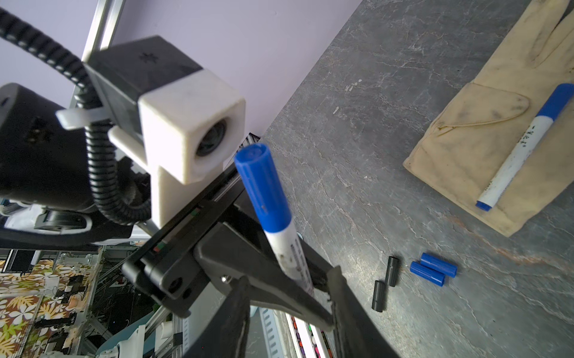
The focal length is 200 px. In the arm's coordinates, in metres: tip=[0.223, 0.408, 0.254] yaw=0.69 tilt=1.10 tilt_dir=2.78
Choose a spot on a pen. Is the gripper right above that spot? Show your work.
Pen: pixel (287, 247)
Going straight down, the gripper lands at: (418, 273)
Gap right in the picture ≈ 0.002 m
Gap up in the picture ≈ 0.017 m
Picture right, in the arm's axes = (cos(yaw), sin(yaw)) = (cos(0.69), sin(0.69)) = (0.771, 0.637)
Picture up, in the arm's axes = (-sin(yaw), cos(yaw)) = (-0.637, 0.771)
Move = gap right · picture right + gap up · picture up = 0.002 · (0.771, 0.637) + 0.017 · (-0.637, 0.771) = (-0.009, 0.014) m
Goal = tip + move = (0.223, 0.408) + (-0.009, 0.014) = (0.214, 0.422) m
Length of the move = √((-0.009)² + 0.014²) = 0.017 m
Lined up (within 0.02 m)? 0.017 < 0.02, so yes
